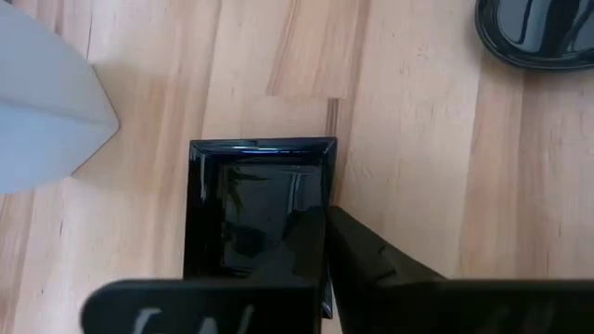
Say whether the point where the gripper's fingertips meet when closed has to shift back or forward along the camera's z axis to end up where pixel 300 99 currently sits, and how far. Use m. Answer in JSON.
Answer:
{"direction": "forward", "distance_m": 0.021}

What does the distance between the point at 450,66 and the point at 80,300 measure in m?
0.216

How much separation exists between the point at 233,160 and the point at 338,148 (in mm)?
47

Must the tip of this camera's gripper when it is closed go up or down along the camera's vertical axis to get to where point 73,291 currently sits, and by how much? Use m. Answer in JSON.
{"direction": "down", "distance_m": 0.049}

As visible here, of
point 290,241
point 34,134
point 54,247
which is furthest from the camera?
point 54,247

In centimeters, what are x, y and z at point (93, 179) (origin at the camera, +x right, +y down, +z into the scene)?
(-11.6, 0.5, 16.7)

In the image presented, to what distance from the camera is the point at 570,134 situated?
0.099 meters

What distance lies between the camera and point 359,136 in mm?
121

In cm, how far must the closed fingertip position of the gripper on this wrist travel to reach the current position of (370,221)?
2.0

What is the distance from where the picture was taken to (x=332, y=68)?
127 mm

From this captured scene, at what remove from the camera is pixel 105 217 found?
0.163m

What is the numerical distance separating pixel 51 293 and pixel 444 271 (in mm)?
209

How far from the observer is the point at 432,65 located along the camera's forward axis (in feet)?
0.374

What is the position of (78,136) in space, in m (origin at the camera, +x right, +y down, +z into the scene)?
(-0.107, -0.016, 0.144)

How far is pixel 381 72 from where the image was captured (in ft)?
0.394

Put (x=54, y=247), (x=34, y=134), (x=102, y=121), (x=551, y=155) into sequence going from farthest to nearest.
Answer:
1. (x=54, y=247)
2. (x=102, y=121)
3. (x=34, y=134)
4. (x=551, y=155)

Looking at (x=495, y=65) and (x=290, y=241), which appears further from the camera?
(x=495, y=65)

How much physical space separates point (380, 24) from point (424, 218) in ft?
0.259

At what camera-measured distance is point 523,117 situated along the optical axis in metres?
0.103

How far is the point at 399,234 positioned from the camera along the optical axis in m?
0.114

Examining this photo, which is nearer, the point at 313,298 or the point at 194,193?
the point at 313,298

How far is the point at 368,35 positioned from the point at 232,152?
2.96 inches

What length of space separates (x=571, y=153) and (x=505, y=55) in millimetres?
39

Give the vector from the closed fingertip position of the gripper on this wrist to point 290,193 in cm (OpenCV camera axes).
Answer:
(-1.4, -0.9, 1.7)

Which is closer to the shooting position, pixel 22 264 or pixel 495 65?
pixel 495 65

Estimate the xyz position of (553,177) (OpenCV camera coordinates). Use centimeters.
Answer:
(8.5, 0.3, 9.9)

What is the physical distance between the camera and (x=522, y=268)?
101mm
